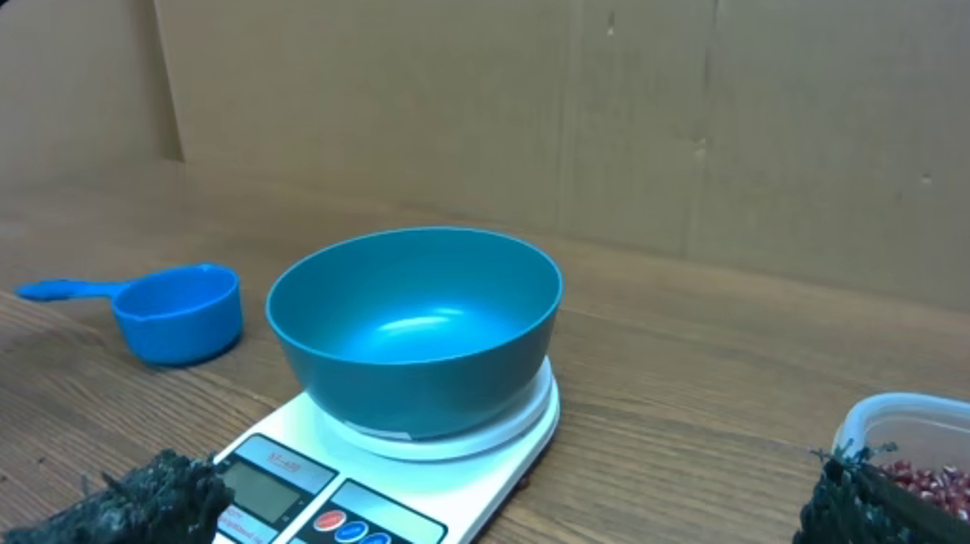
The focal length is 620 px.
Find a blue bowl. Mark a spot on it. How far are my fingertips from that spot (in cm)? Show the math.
Where the fingertips would meet: pixel (516, 489), depth ≈ 9.5 cm
Blue bowl: pixel (413, 312), depth ≈ 43.2 cm
Ahead = object depth − fingertip depth = 43.2 − 9.5 = 33.7 cm
Right of the fingertips ≈ -7.3 cm
Down from the fingertips ≈ 0.0 cm
Distance = √(ahead² + right² + down²) = √(33.7² + (-7.3)² + 0.0²) = 34.5 cm
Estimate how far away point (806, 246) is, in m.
0.58
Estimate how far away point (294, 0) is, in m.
0.77
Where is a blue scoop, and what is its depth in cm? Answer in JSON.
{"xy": [190, 339], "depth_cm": 44.6}
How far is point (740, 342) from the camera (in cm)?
48.8
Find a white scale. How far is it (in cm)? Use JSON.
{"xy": [358, 514], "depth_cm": 30.7}
